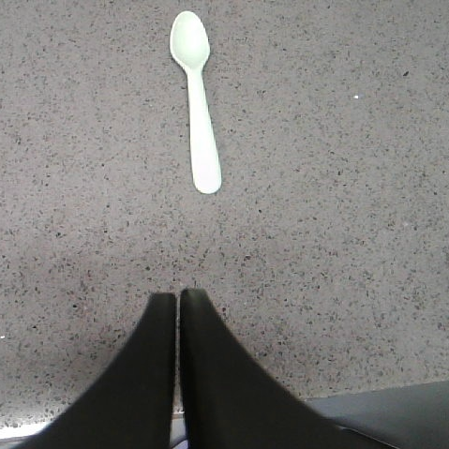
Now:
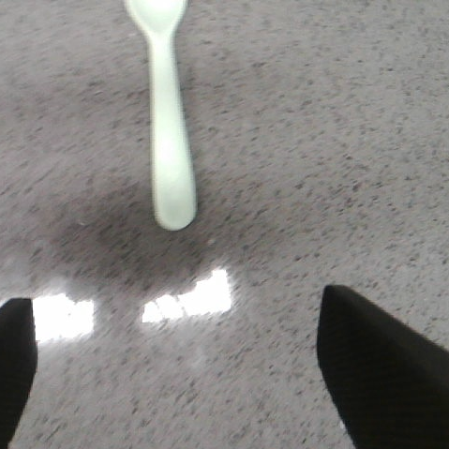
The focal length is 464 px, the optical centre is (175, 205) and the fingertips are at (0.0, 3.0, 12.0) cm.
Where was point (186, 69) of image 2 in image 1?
[212, 93]
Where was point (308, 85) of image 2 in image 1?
[298, 105]
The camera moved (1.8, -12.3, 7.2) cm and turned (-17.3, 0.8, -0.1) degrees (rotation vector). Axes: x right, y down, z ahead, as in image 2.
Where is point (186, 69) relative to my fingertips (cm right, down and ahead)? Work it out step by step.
In image 1: (212, 93)
Lens distortion: small
With the camera's turn undone = (212, 93) rotated by (17.3, -0.8, 0.1) degrees = (210, -72)
Parallax in y = -72 − 69 = -141 px
Pixels from centre = -72 − 205 = -277 px
Depth = (focal length × move down − pixels from centre × move ahead) ÷ parallax = (464 × (-12.3) − (-277) × 7.2) ÷ (-141) = (-5707.2 − (-1994.4)) ÷ (-141) = -3712.8 ÷ (-141) = 26.3 cm
Right of the camera = (x − centre x) × depth ÷ focal length = (186 − 175) × 26.3 ÷ 464 = 0.6 cm
Down from the camera = (y − centre y) × depth ÷ focal length = (69 − 205) × 26.3 ÷ 464 = -7.7 cm
Offset = (right, down, depth) − fingertips = (0.6, -7.7, 26.3) − (0.0, 3.0, 12.0) = (0.6, -10.7, 14.3) cm
Would the fingertips close on that exact spot? no
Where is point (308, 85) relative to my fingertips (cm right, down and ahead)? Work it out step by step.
In image 1: (298, 105)
Lens distortion: small
With the camera's turn undone = (298, 105) rotated by (17.3, -0.8, 0.1) degrees = (306, -56)
Parallax in y = -56 − 85 = -141 px
Pixels from centre = -56 − 205 = -261 px
Depth = (focal length × move down − pixels from centre × move ahead) ÷ parallax = (464 × (-12.3) − (-261) × 7.2) ÷ (-141) = (-5707.2 − (-1879.2)) ÷ (-141) = -3828 ÷ (-141) = 27.1 cm
Right of the camera = (x − centre x) × depth ÷ focal length = (308 − 175) × 27.1 ÷ 464 = 7.8 cm
Down from the camera = (y − centre y) × depth ÷ focal length = (85 − 205) × 27.1 ÷ 464 = -7.0 cm
Offset = (right, down, depth) − fingertips = (7.8, -7.0, 27.1) − (0.0, 3.0, 12.0) = (7.8, -10.0, 15.1) cm
Would the fingertips close on that exact spot? no
